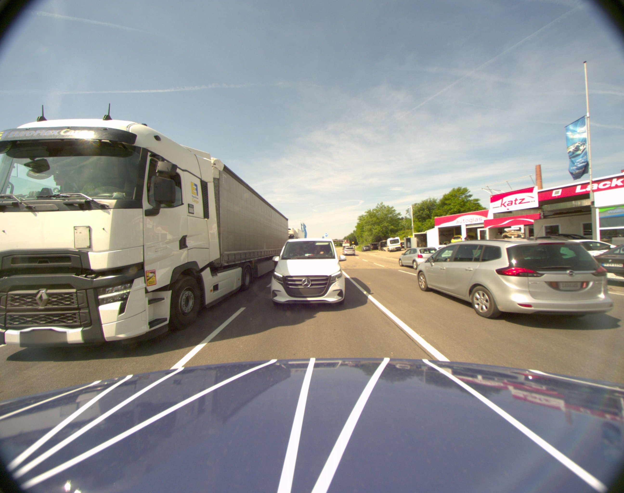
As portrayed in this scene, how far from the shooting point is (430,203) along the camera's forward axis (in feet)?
153

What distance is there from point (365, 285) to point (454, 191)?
41.3 m

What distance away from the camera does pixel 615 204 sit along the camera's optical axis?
42.0 ft

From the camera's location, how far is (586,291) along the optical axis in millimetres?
2927

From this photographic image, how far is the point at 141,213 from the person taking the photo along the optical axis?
3.35 metres

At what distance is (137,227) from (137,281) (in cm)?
80

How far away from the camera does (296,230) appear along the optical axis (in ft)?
79.5

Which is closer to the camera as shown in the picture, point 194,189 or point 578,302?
point 578,302

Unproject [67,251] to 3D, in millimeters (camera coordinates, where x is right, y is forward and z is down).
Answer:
(-3263, 2911, 33)

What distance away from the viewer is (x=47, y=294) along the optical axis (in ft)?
9.60

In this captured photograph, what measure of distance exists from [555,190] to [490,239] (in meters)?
12.3

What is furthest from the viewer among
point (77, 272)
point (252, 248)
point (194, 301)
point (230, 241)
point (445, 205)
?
point (445, 205)

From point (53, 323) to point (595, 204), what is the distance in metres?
23.7

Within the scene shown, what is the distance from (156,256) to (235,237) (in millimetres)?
3456

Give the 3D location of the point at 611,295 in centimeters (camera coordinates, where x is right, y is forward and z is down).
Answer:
(386, 283, 61)

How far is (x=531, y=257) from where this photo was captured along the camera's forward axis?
3659 mm

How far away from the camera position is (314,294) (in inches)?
205

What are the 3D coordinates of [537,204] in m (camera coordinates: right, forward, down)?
(19.78, 19.34, -3.93)

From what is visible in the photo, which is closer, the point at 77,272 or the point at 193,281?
the point at 77,272

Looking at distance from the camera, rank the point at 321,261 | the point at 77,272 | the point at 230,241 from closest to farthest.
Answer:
the point at 77,272 → the point at 321,261 → the point at 230,241

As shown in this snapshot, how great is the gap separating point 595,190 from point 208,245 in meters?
21.7

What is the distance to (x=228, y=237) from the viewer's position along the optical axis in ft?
21.1

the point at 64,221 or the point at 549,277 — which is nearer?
the point at 64,221
